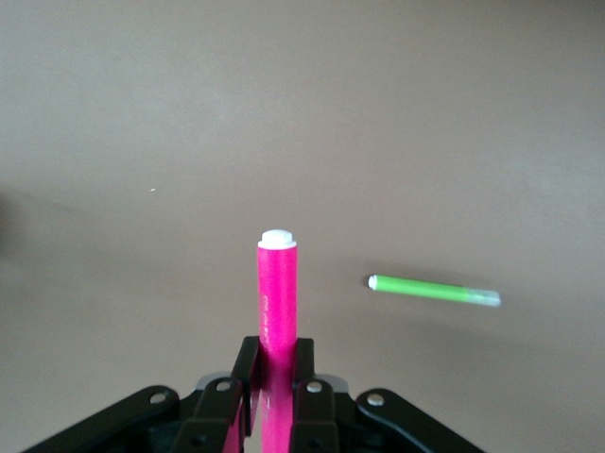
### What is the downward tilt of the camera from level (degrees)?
82°

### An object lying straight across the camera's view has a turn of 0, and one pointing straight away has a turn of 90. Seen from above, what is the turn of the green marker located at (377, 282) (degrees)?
8°

